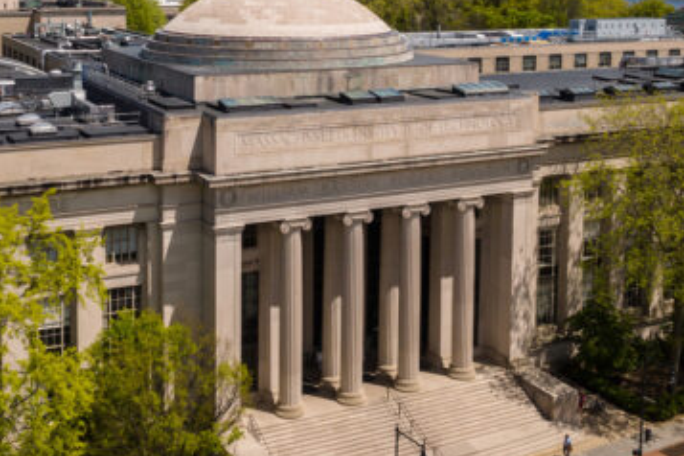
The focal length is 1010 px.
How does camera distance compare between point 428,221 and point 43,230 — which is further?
point 428,221

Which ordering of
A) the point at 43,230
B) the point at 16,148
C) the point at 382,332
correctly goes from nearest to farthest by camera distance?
1. the point at 43,230
2. the point at 16,148
3. the point at 382,332

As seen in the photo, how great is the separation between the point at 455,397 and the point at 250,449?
12.9 m

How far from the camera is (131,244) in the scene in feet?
163

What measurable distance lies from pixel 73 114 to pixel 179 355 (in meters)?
18.6

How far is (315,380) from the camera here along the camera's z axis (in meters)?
56.5

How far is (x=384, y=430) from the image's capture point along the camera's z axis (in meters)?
52.7

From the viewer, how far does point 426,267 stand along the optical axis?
60743mm

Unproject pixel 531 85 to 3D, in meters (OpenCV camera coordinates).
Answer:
(13.78, -10.40, 73.68)

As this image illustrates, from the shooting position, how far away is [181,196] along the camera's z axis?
4965 centimetres

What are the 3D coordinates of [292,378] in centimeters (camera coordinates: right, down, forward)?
(-254, 756, 5187)

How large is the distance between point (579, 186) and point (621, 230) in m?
3.39

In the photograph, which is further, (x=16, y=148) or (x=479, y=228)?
(x=479, y=228)

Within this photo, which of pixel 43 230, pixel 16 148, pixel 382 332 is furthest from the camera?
pixel 382 332

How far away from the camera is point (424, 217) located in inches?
2341

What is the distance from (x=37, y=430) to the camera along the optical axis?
34.1 m

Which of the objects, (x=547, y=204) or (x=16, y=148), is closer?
(x=16, y=148)

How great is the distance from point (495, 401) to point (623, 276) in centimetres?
1401

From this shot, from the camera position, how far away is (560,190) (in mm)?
62327

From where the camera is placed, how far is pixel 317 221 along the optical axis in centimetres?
5664

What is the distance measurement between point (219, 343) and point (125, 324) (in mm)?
5860

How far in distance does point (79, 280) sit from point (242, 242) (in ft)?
57.3

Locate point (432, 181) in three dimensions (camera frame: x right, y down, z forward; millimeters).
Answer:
(4821, -2541, 54603)
